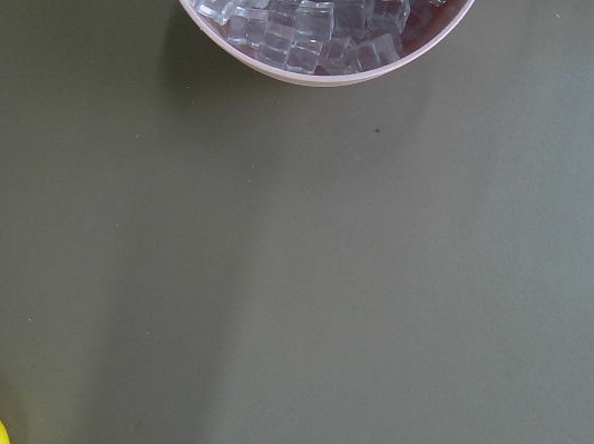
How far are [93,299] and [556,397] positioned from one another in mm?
345

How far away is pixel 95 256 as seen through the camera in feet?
1.25

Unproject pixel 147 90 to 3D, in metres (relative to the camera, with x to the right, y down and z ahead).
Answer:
(-0.112, -0.099, 0.384)

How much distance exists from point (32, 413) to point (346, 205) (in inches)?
10.79

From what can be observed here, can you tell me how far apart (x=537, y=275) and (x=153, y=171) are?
0.964 ft

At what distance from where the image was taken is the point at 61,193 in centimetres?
38.2

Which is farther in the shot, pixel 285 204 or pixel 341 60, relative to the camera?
pixel 285 204

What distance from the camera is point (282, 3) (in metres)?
0.33

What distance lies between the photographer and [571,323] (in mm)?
379

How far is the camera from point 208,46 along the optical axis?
385 millimetres

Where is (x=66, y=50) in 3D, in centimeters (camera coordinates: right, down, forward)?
(-17.4, -13.0, 38.5)

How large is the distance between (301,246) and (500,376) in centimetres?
17.3

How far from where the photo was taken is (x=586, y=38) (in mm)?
383

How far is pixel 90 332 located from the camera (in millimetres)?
380

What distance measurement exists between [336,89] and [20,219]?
0.25m

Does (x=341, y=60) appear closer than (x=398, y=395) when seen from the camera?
Yes

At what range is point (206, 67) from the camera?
1.261 feet

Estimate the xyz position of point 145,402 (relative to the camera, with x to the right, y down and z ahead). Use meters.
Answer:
(-0.110, 0.131, 0.379)

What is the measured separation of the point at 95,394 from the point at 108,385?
0.038 ft

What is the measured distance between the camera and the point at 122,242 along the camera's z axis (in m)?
0.38
